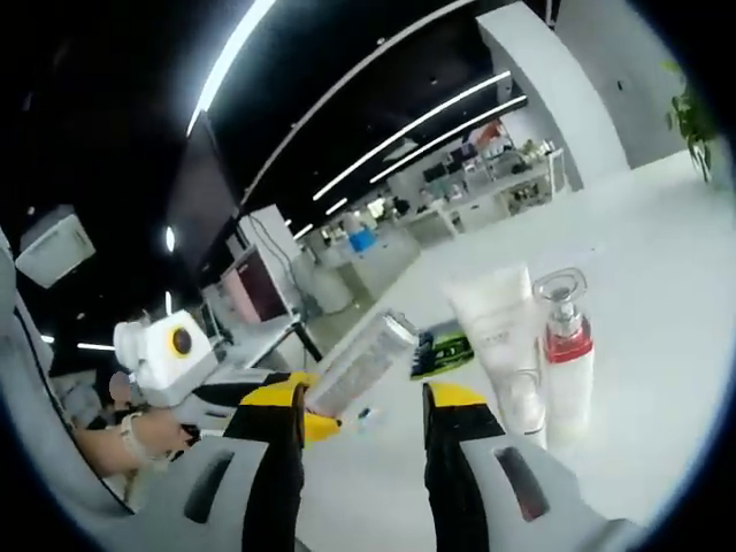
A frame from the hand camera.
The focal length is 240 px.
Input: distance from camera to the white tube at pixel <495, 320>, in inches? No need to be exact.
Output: 6
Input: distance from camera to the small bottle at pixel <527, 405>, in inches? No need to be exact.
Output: 4
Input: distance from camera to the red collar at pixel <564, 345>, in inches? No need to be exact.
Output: 5
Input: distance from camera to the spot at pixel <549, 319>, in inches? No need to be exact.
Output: 5
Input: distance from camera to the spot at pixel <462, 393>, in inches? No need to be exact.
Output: 4
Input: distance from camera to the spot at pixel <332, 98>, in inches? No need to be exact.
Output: 101
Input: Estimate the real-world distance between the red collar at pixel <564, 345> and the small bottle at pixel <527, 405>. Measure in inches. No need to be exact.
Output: 2
